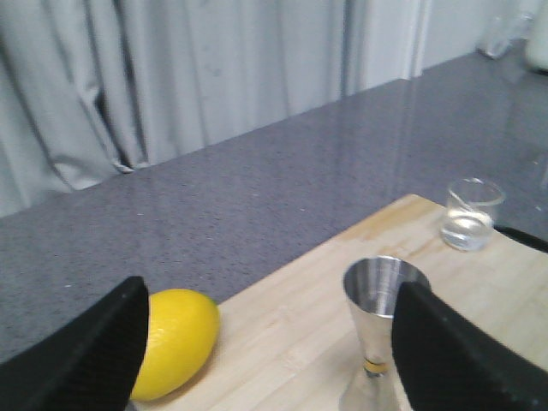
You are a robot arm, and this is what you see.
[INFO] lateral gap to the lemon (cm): 6.0 to the left
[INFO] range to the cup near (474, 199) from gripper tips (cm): 36.0
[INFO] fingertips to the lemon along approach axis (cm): 14.6
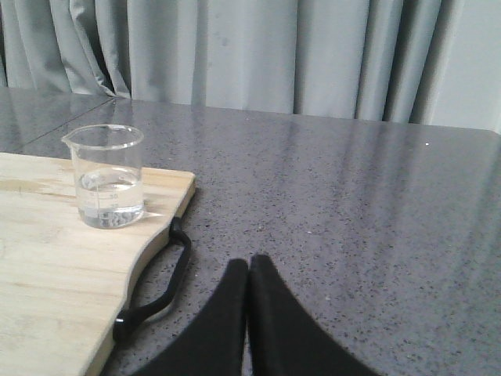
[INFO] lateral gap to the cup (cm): 9.1 to the left
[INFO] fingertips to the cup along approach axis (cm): 13.6
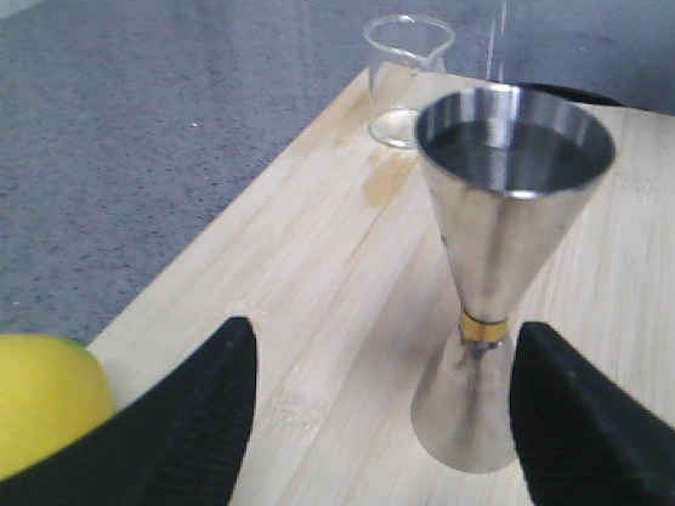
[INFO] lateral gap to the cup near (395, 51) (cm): 0.7 to the right
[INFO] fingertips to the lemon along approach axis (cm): 3.6
